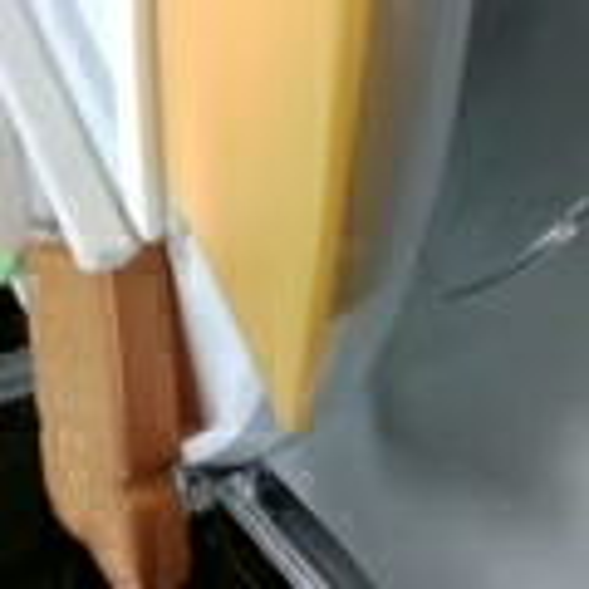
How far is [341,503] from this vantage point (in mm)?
315

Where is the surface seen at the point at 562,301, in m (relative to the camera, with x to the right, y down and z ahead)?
(0.063, -0.004, 0.193)

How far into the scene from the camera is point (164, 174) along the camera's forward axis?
140 mm

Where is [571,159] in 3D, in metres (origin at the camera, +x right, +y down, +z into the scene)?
(0.058, -0.037, 0.173)

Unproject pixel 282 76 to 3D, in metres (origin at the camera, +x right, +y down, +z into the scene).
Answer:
(-0.004, -0.026, 0.080)

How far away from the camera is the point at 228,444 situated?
14.4 cm

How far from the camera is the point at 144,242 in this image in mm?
157

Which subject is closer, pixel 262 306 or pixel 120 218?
pixel 262 306

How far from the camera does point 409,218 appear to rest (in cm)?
9.9

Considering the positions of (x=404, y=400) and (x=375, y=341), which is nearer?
(x=375, y=341)

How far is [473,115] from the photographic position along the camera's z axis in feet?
0.64

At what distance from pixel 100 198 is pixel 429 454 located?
5.95 inches

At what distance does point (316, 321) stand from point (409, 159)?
0.02 meters

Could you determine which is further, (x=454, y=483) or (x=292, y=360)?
(x=454, y=483)

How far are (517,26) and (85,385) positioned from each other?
0.436ft

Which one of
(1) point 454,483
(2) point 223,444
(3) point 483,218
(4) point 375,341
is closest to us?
(4) point 375,341

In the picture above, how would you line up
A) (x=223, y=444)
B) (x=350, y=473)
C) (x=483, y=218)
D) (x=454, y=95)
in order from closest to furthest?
(x=454, y=95) → (x=223, y=444) → (x=483, y=218) → (x=350, y=473)

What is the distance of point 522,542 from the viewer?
0.23 m

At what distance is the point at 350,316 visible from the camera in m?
0.11

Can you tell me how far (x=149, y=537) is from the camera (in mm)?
165

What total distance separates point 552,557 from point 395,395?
7.4 cm

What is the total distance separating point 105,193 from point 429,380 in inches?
5.19

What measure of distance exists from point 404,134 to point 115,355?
93 millimetres
